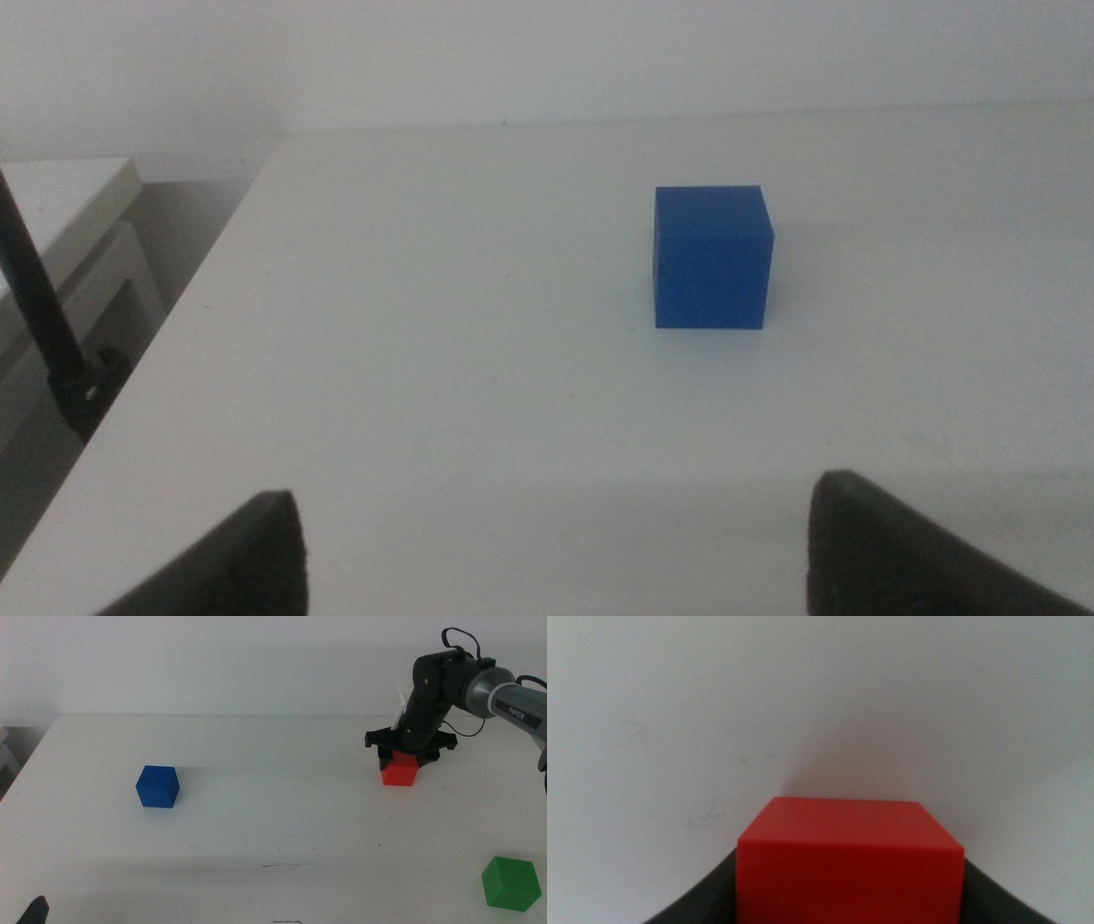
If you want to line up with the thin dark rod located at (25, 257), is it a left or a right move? left
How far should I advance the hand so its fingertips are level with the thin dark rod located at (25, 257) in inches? about 11.3 inches
